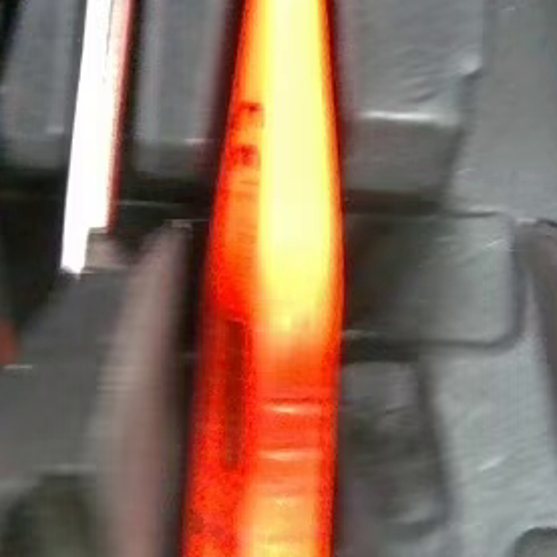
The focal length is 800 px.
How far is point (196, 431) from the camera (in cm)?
10.1
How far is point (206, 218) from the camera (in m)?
0.10
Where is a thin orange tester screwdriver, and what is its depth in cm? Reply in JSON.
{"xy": [260, 483], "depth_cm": 9.4}
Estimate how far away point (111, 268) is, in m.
0.10
